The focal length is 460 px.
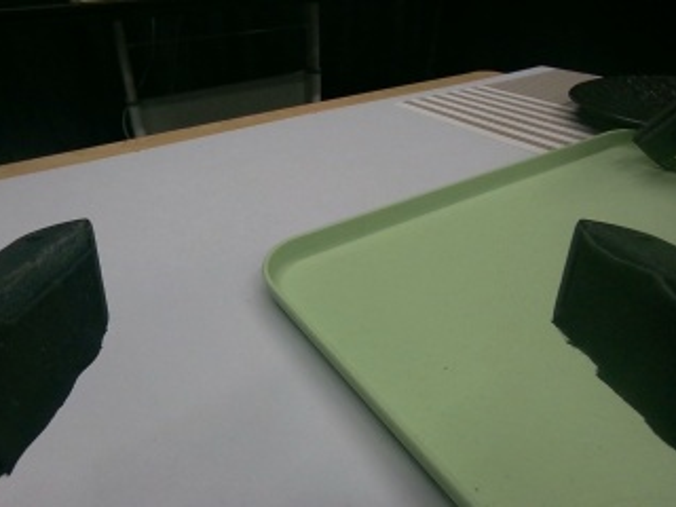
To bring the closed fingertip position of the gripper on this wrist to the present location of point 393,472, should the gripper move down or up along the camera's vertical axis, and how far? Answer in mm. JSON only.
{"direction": "down", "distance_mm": 82}

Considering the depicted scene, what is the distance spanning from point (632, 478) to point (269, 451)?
0.412ft

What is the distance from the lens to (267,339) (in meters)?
0.219

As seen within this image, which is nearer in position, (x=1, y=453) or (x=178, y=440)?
(x=1, y=453)

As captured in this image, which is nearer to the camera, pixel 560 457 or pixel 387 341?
pixel 560 457

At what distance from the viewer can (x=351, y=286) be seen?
25.1 cm

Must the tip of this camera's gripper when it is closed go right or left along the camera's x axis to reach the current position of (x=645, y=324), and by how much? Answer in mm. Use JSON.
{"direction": "right", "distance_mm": 53}

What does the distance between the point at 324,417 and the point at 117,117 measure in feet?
5.304

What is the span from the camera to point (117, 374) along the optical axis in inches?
7.74

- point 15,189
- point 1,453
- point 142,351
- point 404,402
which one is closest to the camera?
point 1,453

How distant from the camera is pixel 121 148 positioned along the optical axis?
1.503 feet

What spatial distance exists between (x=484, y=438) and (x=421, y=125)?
36.9 cm

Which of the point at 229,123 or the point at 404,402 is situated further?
the point at 229,123

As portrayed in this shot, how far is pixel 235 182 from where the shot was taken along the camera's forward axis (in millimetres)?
368

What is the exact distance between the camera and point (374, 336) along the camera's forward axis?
0.220 m

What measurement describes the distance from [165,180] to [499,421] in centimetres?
30.6

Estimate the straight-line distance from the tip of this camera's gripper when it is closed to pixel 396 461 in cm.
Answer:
10.3

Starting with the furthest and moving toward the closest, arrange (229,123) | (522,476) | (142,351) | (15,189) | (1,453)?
(229,123)
(15,189)
(142,351)
(522,476)
(1,453)

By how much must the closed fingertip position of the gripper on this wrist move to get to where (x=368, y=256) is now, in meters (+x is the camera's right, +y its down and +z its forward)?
(0.022, 0.006, 0.168)

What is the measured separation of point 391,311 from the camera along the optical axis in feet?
0.772

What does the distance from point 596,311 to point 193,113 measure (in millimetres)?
1660

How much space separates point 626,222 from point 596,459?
0.197 metres

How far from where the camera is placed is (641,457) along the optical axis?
171mm

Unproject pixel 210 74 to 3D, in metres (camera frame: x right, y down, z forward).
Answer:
(-0.446, -0.622, 1.561)

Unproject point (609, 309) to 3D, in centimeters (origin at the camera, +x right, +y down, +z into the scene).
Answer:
(4.6, 1.0, 8.2)

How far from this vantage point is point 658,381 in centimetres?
7.5

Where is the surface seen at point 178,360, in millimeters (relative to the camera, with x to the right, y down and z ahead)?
(-73, 49, 205)
